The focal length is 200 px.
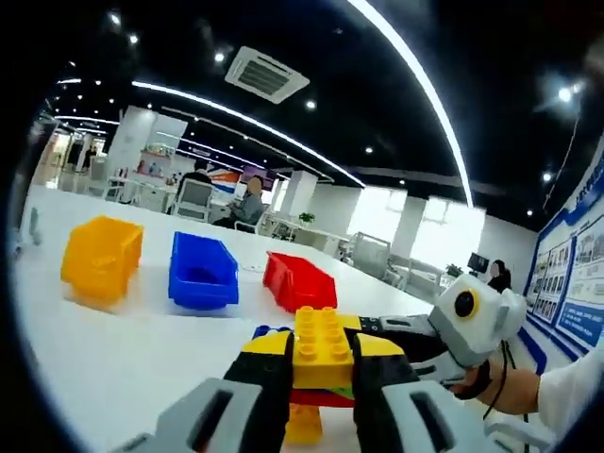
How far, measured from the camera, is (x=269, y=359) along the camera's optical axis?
0.077 meters

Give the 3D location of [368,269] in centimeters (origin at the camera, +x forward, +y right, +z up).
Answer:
(224.3, 60.5, -29.8)

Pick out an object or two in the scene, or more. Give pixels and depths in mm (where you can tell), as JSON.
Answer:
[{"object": "ceiling air vent", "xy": [267, 74]}, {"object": "white worktop", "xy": [113, 349]}, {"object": "red block", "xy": [321, 397], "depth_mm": 106}, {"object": "yellow block", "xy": [323, 346], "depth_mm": 98}]

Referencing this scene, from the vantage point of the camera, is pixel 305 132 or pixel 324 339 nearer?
pixel 324 339

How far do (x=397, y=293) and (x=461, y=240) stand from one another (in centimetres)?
409.6

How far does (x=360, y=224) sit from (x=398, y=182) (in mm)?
1558

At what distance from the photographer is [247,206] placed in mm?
2486

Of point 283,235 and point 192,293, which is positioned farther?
point 283,235

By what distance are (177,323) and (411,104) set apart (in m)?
2.920

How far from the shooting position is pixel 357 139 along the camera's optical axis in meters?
3.428

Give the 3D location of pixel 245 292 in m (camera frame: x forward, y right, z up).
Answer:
(0.391, -0.147, -0.101)

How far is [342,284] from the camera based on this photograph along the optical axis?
702mm

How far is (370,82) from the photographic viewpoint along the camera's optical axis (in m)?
1.775

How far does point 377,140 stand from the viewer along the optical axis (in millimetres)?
3195

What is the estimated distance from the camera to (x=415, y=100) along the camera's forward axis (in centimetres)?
178.5

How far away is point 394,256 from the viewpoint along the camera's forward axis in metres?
4.625

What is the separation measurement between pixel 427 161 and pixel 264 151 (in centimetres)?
425.6

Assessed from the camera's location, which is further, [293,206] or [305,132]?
[293,206]
